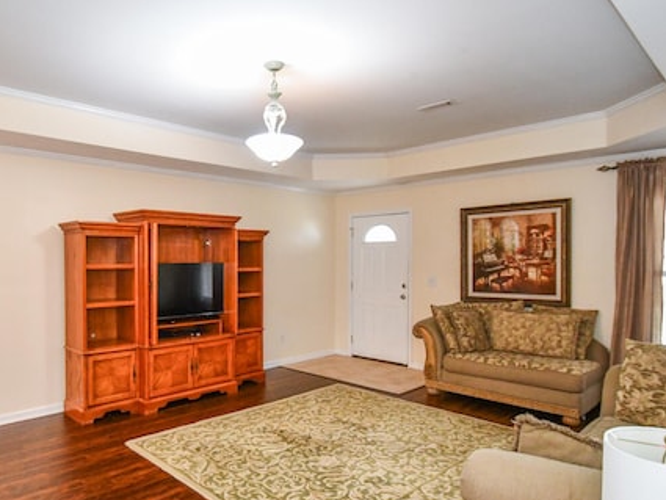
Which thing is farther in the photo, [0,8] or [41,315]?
[41,315]

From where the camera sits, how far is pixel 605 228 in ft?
17.5

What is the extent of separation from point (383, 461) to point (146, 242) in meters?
2.88

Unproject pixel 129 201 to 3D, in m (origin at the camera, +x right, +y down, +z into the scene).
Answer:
(-2.16, -0.52, 4.99)

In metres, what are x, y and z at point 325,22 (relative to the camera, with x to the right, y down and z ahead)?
(-0.06, -1.27, 2.79)

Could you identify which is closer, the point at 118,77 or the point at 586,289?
the point at 118,77

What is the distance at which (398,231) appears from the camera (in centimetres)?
683

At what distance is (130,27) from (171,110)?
5.25ft

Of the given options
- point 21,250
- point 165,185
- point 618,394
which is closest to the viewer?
point 618,394

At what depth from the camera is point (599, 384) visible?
16.0 ft

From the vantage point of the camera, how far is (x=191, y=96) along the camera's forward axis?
389 centimetres

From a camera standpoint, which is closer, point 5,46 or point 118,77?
point 5,46

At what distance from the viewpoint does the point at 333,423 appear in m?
4.34

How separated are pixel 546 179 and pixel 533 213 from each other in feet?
1.29

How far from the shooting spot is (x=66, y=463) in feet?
10.8

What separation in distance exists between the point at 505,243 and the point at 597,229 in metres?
0.90

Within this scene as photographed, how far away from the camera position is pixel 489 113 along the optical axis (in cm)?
471

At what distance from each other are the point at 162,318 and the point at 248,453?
6.01ft

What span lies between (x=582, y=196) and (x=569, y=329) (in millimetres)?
1405

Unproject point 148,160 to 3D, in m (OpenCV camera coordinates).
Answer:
(-1.89, -0.91, 4.84)

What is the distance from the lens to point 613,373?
12.1ft

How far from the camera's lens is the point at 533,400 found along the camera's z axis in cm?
478

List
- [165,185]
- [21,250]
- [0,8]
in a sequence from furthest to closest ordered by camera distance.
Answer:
1. [165,185]
2. [21,250]
3. [0,8]
